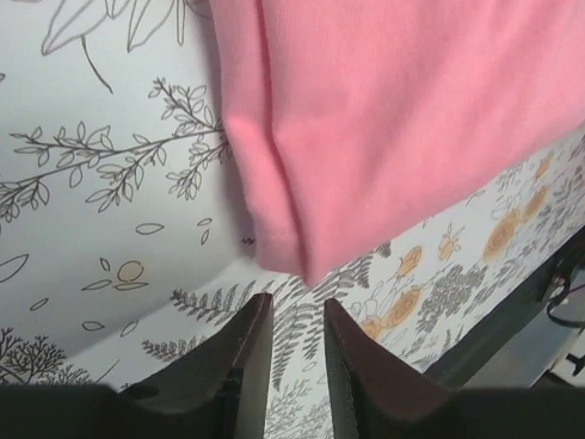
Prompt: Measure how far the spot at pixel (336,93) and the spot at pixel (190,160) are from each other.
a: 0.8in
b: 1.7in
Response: b

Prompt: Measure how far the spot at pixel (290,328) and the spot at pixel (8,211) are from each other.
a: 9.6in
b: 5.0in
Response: b

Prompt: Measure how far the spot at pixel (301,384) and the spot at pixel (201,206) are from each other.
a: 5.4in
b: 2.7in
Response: a

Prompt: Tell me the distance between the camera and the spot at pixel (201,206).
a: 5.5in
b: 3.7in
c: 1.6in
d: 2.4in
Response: a

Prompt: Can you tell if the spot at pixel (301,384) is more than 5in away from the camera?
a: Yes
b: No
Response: a

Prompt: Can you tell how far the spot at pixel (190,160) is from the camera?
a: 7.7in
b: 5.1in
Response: b

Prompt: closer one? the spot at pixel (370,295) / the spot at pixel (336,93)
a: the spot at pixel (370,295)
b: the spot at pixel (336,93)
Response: b

